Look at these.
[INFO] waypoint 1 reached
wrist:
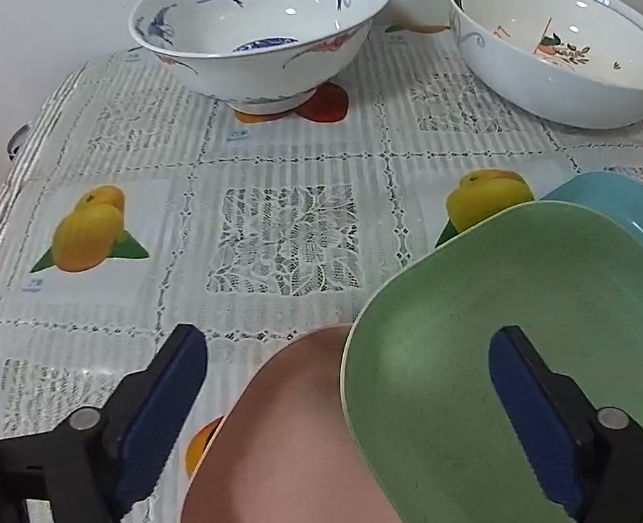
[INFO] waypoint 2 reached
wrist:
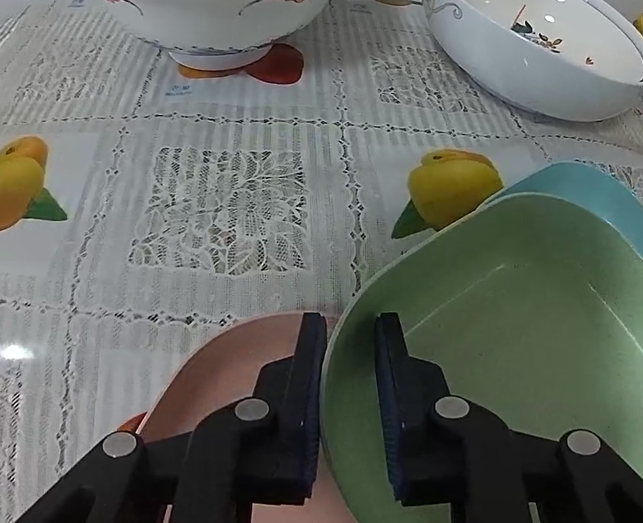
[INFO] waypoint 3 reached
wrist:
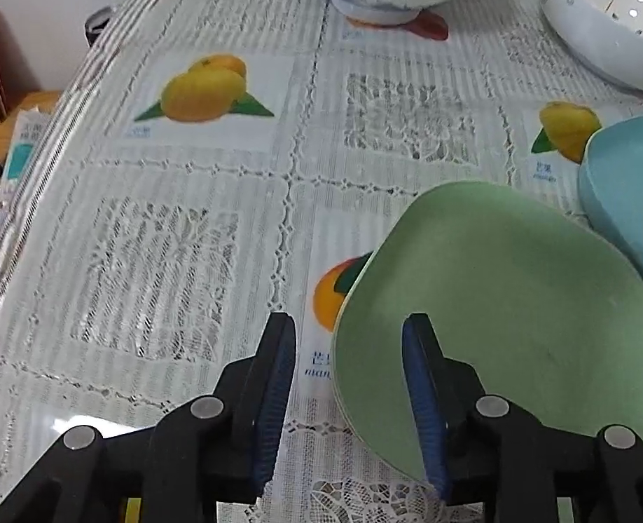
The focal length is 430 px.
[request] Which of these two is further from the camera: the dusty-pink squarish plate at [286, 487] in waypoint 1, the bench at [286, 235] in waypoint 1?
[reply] bench
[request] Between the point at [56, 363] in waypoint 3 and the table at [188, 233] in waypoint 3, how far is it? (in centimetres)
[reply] 9.4
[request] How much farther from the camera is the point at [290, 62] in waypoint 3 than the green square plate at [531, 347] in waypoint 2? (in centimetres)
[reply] 12.6
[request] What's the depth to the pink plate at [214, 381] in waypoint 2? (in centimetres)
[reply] 14.0
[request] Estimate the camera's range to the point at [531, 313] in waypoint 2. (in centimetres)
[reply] 14.5
